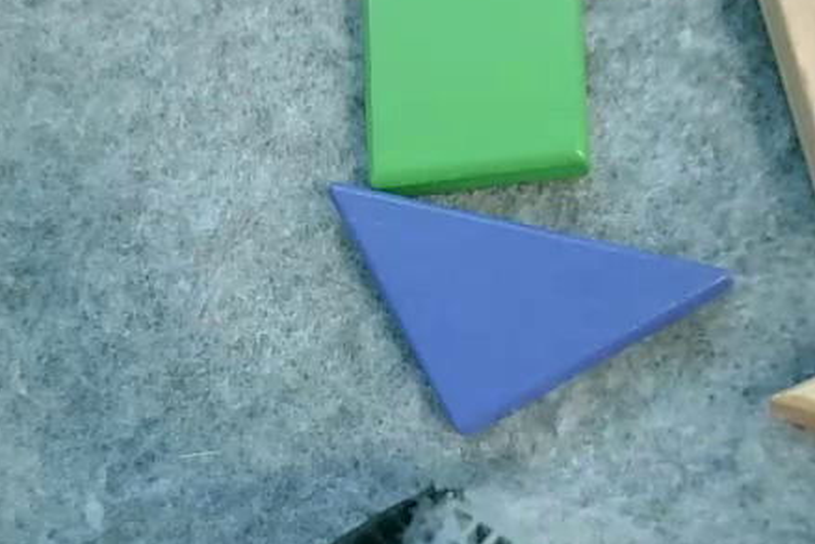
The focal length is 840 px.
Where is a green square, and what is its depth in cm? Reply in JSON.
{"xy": [474, 45], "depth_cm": 13.1}
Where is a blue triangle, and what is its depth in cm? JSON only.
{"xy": [507, 305], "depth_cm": 12.7}
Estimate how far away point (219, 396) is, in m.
0.144
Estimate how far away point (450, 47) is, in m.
0.132
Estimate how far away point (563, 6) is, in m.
0.129
